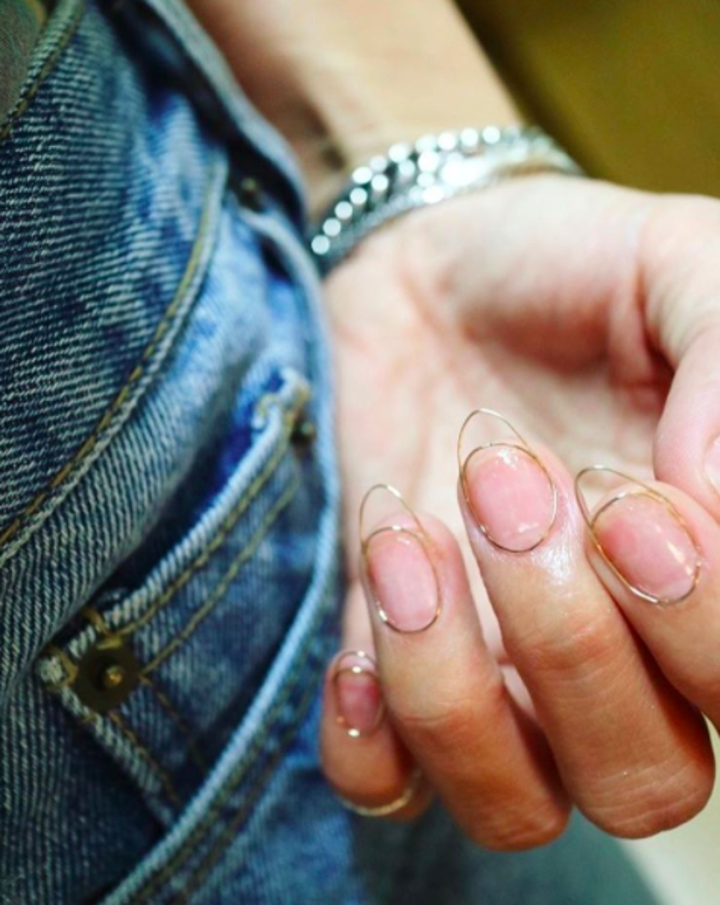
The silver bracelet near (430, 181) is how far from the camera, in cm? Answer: Approx. 26.0 cm
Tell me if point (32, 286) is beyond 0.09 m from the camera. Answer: Yep
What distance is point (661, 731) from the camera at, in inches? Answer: Approx. 7.3 in
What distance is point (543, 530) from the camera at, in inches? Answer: Approx. 7.2 in
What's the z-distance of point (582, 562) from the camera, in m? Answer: Approx. 0.182 m
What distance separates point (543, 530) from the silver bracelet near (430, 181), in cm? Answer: Approx. 10.3 cm
